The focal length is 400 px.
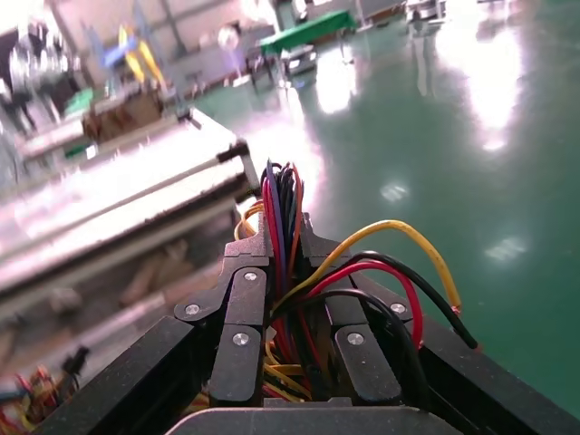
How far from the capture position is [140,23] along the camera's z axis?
207.90 inches

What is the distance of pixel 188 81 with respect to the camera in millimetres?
5786

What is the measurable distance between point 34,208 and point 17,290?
0.415 m

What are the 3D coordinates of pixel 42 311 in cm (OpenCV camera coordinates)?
(-93.1, 35.3, 140.0)

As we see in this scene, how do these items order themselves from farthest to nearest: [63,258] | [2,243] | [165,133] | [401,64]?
[401,64], [165,133], [2,243], [63,258]

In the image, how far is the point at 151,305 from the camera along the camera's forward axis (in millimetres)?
1244

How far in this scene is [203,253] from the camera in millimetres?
1431

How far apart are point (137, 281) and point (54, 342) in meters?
0.325

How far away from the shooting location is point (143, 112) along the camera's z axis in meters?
2.137

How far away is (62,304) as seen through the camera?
135.9 cm

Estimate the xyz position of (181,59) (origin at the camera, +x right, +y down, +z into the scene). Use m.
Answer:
(-1.581, -2.302, 5.651)

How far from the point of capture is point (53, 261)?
0.834 m

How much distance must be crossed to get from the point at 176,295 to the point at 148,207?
1.435 ft

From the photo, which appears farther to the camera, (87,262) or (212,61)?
(212,61)

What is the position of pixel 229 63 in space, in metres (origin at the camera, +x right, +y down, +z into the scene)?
(-0.913, -2.307, 5.897)

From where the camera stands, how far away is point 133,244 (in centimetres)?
88.0

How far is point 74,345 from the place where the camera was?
3.859ft

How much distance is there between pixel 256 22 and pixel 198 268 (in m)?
5.367

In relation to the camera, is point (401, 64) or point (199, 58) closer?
point (401, 64)

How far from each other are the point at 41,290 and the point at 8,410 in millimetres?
680

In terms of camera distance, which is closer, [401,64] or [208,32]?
[401,64]

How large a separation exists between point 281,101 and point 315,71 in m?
0.999

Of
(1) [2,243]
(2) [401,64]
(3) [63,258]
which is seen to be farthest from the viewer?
(2) [401,64]
